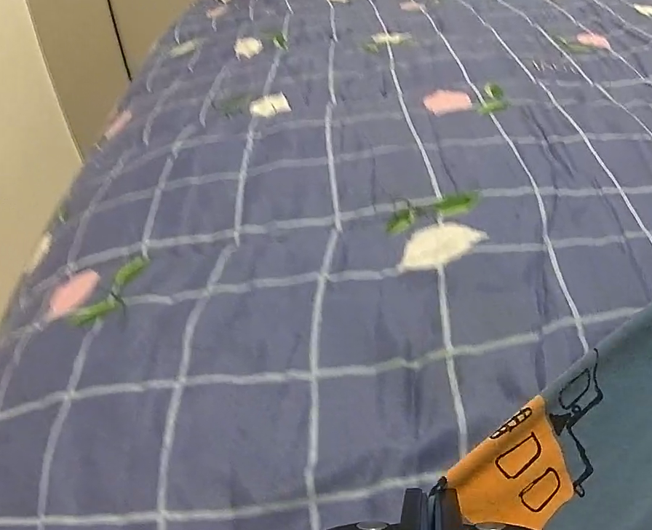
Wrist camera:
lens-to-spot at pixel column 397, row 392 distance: 23.7 cm
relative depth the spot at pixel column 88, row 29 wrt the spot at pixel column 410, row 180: 112.7 cm
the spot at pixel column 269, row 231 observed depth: 35.0 cm
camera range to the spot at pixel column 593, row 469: 17.5 cm
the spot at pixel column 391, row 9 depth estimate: 77.4 cm
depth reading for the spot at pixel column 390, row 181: 37.2 cm
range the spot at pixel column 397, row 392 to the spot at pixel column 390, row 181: 17.7 cm
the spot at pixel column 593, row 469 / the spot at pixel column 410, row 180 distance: 23.9 cm
